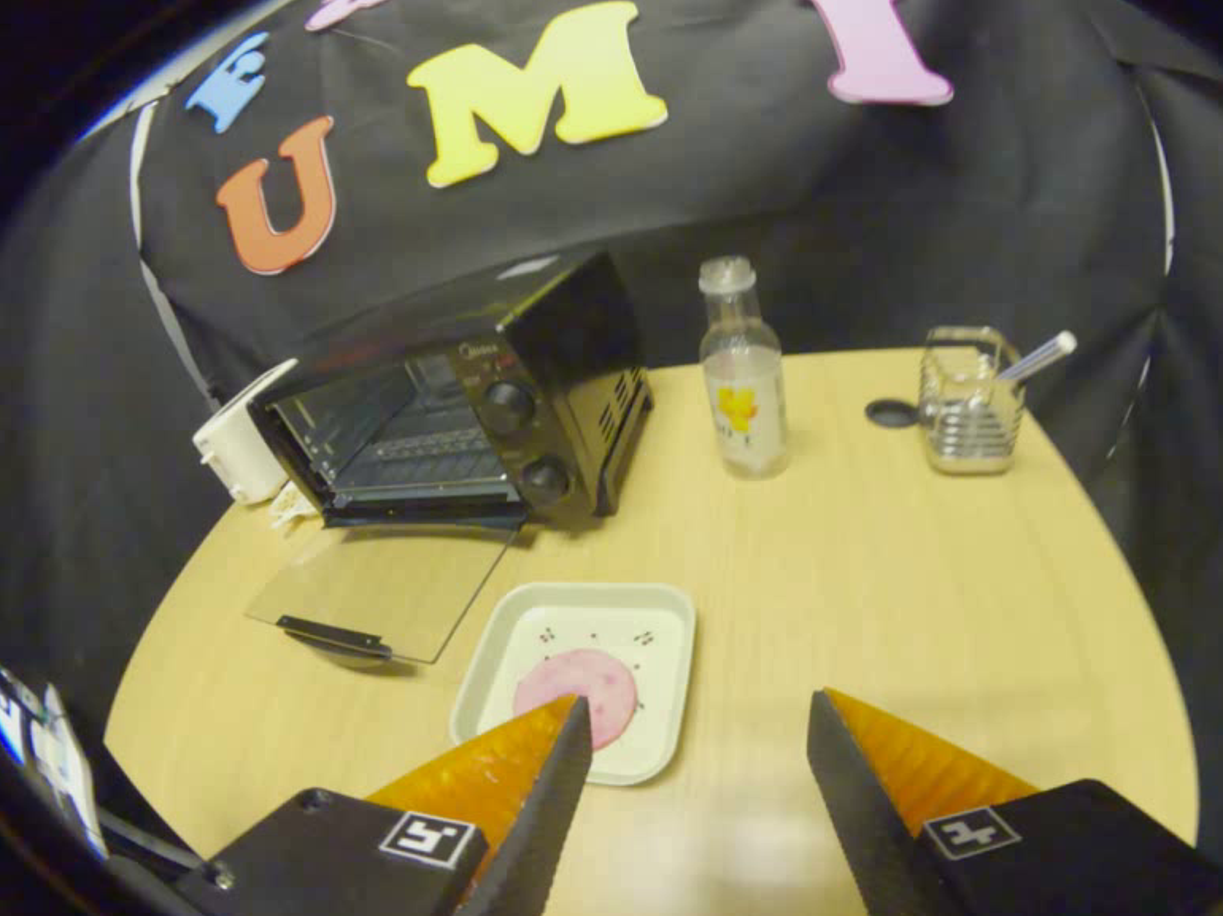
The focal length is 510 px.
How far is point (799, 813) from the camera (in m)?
0.206
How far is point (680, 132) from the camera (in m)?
0.464
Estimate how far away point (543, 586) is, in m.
0.349
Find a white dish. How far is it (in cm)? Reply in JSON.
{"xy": [553, 618], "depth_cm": 34.4}
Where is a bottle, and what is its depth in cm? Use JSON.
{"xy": [737, 348], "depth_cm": 34.5}
